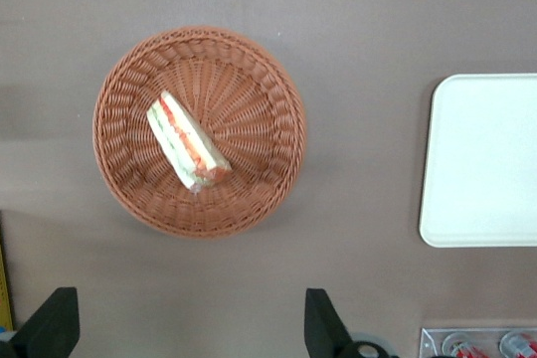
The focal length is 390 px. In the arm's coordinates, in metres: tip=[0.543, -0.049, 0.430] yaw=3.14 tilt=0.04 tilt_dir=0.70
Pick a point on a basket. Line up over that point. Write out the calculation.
Basket: pixel (242, 95)
Where the gripper would land: (219, 162)
Offset right in the picture ≈ 0.032 m
Offset up in the picture ≈ 0.082 m
Picture right, in the arm's axes = (cos(yaw), sin(yaw)) = (cos(3.14), sin(3.14)) = (-1.000, 0.002)
Picture up, in the arm's axes = (-sin(yaw), cos(yaw)) = (-0.002, -1.000)
Move = offset right × picture right + offset up × picture up = 0.032 × (-1.000, 0.002) + 0.082 × (-0.002, -1.000) = (-0.032, -0.082) m
Target = tip + move = (0.543, -0.049) + (-0.032, -0.082) = (0.511, -0.131) m
Length of the move = √((-0.032)² + (-0.082)²) = 0.088 m
Lined up before moving (within 0.02 m)? 0.088 ≥ 0.02, so no
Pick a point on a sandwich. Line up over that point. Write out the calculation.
Sandwich: pixel (199, 165)
Where the gripper would land: (219, 162)
Offset right in the picture ≈ -0.023 m
Offset up in the picture ≈ -0.001 m
Picture right, in the arm's axes = (cos(yaw), sin(yaw)) = (cos(3.14), sin(3.14)) = (-1.000, 0.002)
Picture up, in the arm's axes = (-sin(yaw), cos(yaw)) = (-0.002, -1.000)
Move = offset right × picture right + offset up × picture up = -0.023 × (-1.000, 0.002) + (-0.001) × (-0.002, -1.000) = (0.023, 0.001) m
Target = tip + move = (0.543, -0.049) + (0.023, 0.001) = (0.566, -0.048) m
Length of the move = √(0.023² + 0.001²) = 0.023 m
Lined up before moving (within 0.02 m)? 0.023 ≥ 0.02, so no
